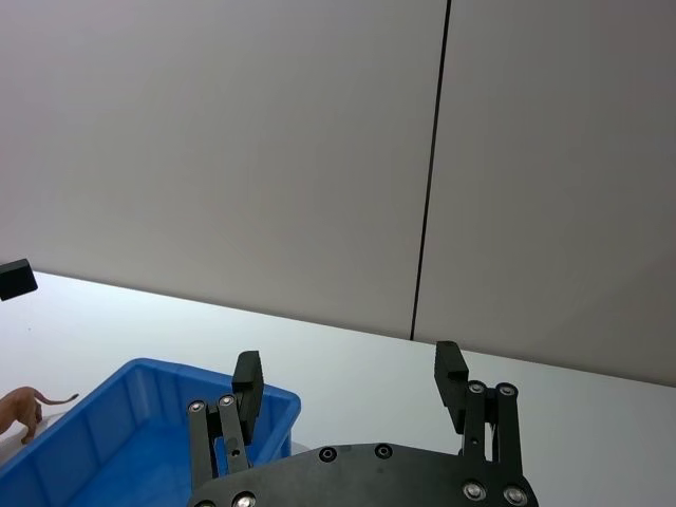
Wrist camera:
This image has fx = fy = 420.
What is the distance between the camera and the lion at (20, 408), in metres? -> It's 0.38 m away.
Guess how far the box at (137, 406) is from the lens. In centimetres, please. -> 40 cm, roughly.
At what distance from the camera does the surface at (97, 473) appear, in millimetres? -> Roughly 361 mm from the viewpoint.
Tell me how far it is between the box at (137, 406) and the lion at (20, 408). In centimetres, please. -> roughly 10 cm
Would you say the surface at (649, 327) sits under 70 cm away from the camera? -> yes
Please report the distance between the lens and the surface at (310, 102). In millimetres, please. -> The camera is 497 mm from the surface at (310, 102).
